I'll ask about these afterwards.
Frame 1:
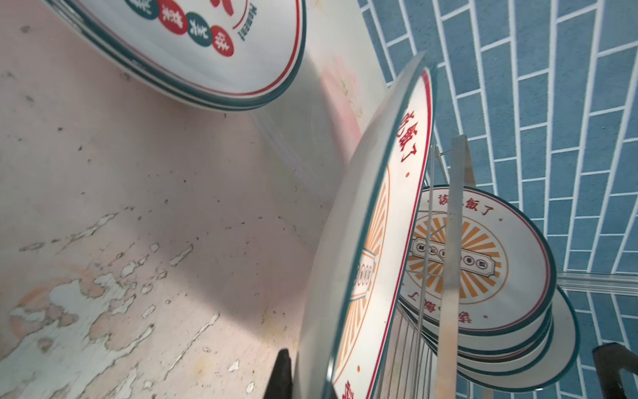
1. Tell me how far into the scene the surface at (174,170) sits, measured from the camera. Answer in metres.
approx. 0.147 m
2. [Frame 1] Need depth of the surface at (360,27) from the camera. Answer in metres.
approx. 0.395 m
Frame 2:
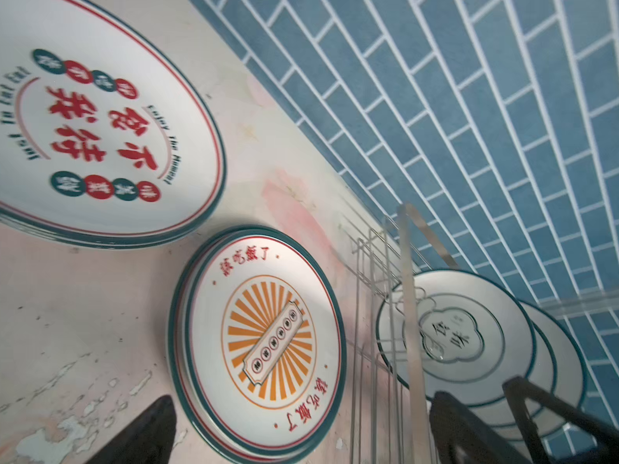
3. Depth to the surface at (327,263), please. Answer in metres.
approx. 0.377 m
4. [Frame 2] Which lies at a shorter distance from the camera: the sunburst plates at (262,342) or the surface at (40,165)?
the surface at (40,165)
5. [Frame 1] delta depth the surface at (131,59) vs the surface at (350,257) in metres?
approx. 0.045 m
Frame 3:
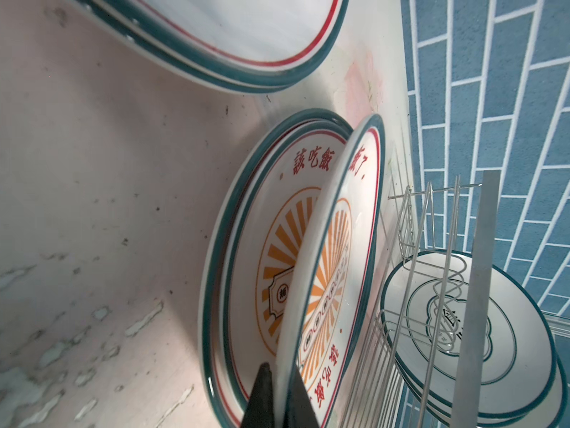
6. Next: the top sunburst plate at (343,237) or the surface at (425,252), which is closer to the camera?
the top sunburst plate at (343,237)
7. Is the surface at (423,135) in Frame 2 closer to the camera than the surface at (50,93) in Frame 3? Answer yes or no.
no
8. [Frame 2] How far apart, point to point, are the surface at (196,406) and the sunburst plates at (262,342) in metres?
approx. 0.076 m
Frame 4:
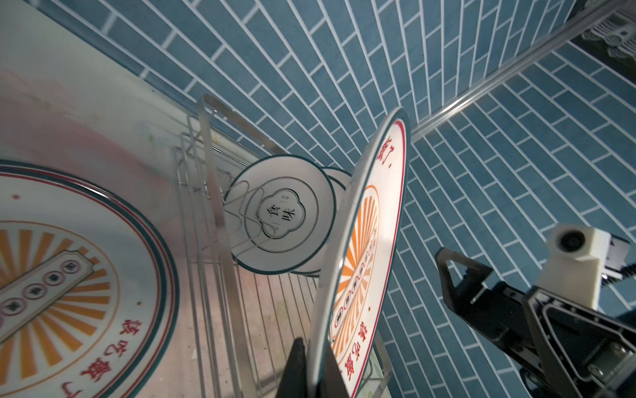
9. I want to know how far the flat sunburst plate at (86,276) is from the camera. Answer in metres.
approx. 0.189 m
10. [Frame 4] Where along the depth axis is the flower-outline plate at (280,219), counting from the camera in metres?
approx. 0.341 m
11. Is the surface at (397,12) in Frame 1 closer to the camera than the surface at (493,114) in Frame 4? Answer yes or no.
yes
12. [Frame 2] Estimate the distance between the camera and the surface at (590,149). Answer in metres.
approx. 0.445 m
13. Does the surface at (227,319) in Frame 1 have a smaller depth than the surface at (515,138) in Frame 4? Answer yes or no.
yes
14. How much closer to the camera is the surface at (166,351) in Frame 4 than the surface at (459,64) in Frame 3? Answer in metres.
0.139 m
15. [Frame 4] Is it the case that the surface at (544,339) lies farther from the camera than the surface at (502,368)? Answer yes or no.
no
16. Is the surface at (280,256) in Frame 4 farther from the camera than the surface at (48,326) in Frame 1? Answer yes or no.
yes
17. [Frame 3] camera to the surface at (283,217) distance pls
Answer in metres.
approx. 0.134 m
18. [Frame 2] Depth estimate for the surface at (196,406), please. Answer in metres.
approx. 0.164 m
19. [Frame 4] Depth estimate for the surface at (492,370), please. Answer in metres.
approx. 0.564 m
